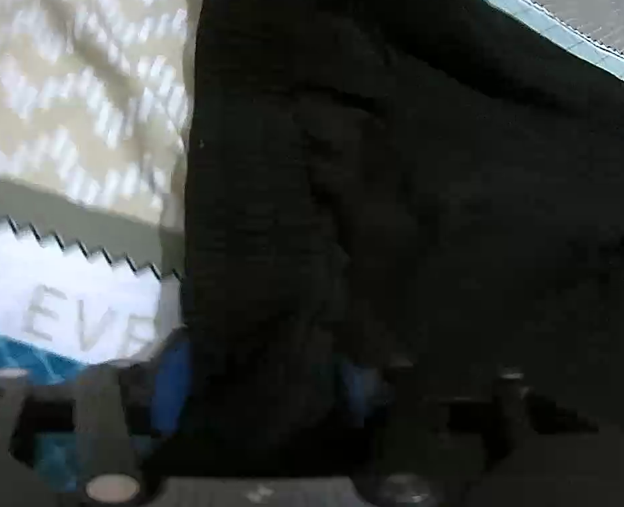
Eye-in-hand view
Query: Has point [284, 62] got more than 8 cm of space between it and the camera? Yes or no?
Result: Yes
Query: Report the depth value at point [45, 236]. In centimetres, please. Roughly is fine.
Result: 16 cm
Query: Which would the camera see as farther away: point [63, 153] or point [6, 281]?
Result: Point [63, 153]
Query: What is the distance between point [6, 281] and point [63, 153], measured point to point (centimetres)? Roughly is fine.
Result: 6 cm
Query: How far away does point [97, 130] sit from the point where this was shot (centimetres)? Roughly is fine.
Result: 19 cm
